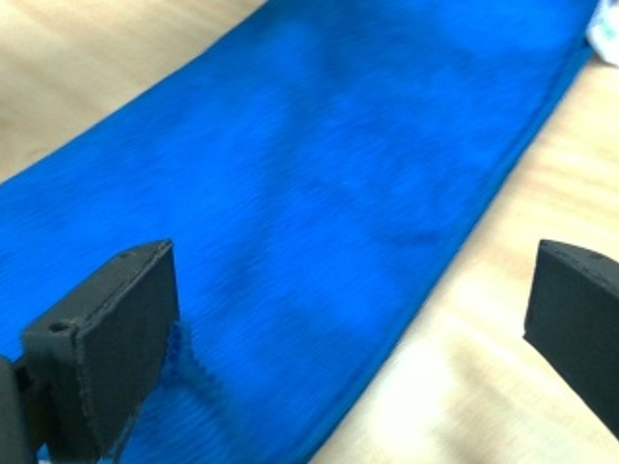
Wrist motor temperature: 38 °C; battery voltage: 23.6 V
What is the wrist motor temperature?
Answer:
The wrist motor temperature is 38 °C.
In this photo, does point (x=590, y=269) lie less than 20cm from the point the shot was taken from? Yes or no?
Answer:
yes
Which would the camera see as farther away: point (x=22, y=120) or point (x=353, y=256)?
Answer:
Point (x=22, y=120) is farther.
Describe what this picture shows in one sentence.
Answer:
A blue cloth lies on a light wooden surface, with the dark jaws of a gripper at the left and right edges and part of a white object in the upper right corner.
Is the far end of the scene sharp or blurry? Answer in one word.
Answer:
Blurry
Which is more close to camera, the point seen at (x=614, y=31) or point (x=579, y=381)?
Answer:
Closer: point (x=579, y=381)
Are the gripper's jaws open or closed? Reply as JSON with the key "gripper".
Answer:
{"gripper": "open"}
